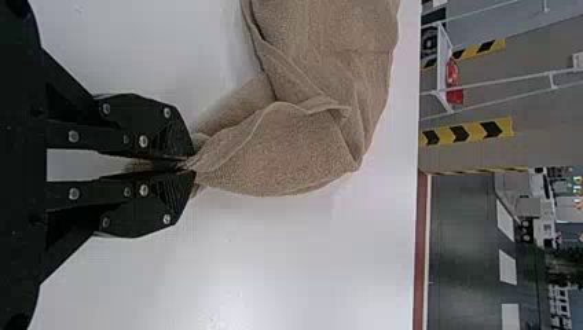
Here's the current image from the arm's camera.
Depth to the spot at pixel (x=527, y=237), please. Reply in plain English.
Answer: Relative to the camera, the spot at pixel (x=527, y=237) sits at a depth of 25.9 ft.
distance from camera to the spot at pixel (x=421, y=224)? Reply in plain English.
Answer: The spot at pixel (x=421, y=224) has a depth from the camera of 8.9 ft.
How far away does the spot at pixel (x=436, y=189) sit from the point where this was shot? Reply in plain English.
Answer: The spot at pixel (x=436, y=189) lies at roughly 10.3 ft from the camera.
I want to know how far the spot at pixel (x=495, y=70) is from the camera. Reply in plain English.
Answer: The camera is separated from the spot at pixel (x=495, y=70) by 6.6 ft.
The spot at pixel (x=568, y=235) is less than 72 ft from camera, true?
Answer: Yes.
